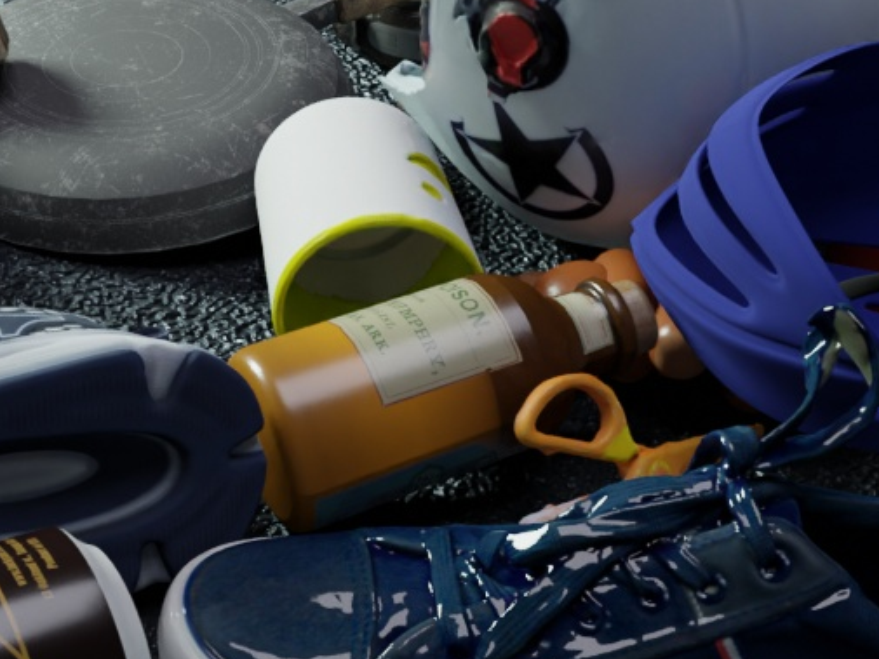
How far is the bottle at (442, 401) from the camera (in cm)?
58.1
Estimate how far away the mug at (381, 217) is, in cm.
64.8
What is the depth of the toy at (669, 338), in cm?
67.0
